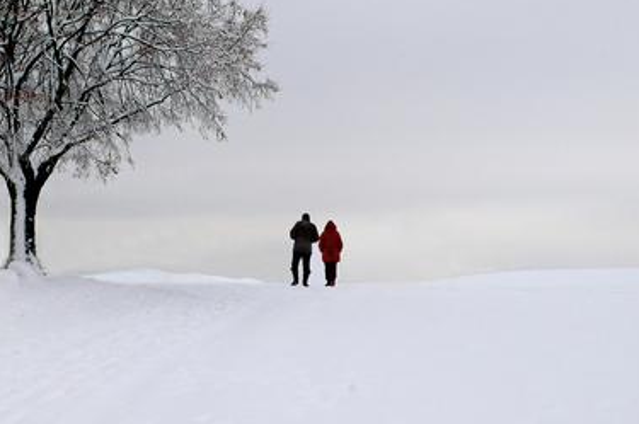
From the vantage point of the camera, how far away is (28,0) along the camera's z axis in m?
18.9

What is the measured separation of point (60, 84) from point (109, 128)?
1750 millimetres

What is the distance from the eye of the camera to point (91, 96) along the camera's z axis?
798 inches

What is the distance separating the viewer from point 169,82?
815 inches

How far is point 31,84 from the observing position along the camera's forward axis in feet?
69.7

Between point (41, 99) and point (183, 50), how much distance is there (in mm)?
3855

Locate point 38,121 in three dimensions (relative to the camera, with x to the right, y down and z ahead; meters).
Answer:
(-7.31, -2.34, 19.63)

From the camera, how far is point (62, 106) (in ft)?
65.3

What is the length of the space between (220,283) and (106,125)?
231 inches

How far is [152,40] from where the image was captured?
20.4 m

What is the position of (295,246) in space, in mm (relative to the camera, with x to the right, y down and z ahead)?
(-754, 1086, 24565)

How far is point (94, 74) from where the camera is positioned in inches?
817

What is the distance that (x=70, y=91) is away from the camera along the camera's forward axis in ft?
67.4

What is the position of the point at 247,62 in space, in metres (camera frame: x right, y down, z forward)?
(-2.04, -4.29, 21.71)

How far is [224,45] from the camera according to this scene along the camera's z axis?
2088cm

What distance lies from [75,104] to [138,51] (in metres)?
2.36

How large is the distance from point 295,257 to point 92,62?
8.73 metres
